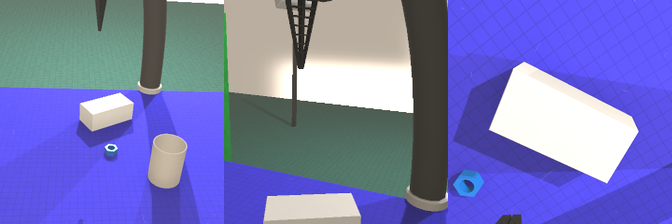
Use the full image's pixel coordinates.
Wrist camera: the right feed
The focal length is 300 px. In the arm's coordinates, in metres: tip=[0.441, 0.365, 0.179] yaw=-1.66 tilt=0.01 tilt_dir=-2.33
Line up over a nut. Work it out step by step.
Nut: pixel (466, 188)
Spot straight below the gripper: (559, 96)
Error right in the picture: about -0.144 m
Error up in the picture: about -0.139 m
Picture right, in the arm's axes = (cos(yaw), sin(yaw)) = (cos(-1.66), sin(-1.66)) = (-0.089, -0.996)
Picture up, in the arm's axes = (-sin(yaw), cos(yaw)) = (0.996, -0.089)
Move = error right * picture right + error up * picture up = -0.144 * (-0.089, -0.996) + (-0.139) * (0.996, -0.089) = (-0.126, 0.156) m
Target = tip + move = (0.441, 0.365) + (-0.126, 0.156) = (0.315, 0.521) m
Length of the move = sqrt((-0.126)^2 + 0.156^2) = 0.201 m
Lined up to begin with (within 0.02 m)? 0.201 >= 0.02, so no
